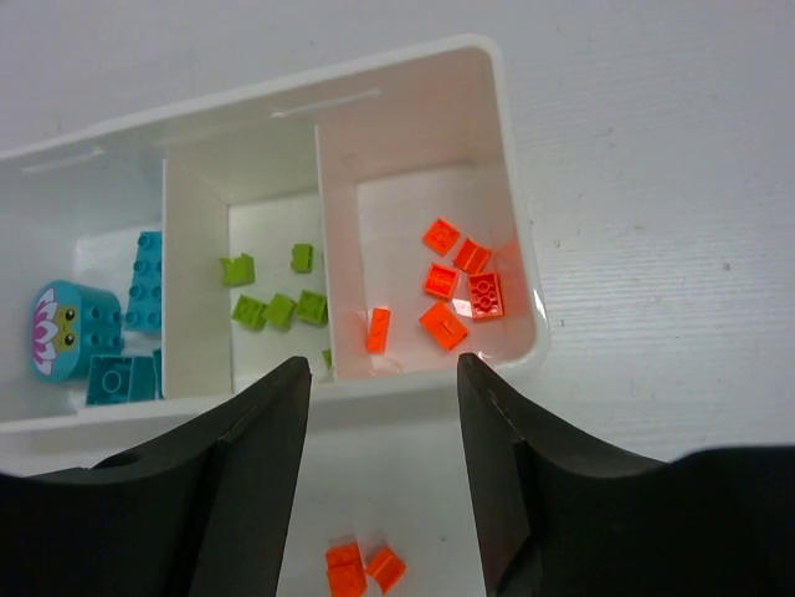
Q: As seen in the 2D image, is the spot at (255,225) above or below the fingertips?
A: Above.
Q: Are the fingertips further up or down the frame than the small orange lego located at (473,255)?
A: Down.
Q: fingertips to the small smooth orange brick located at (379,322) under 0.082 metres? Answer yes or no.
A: No.
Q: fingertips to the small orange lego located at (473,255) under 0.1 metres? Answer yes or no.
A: No.
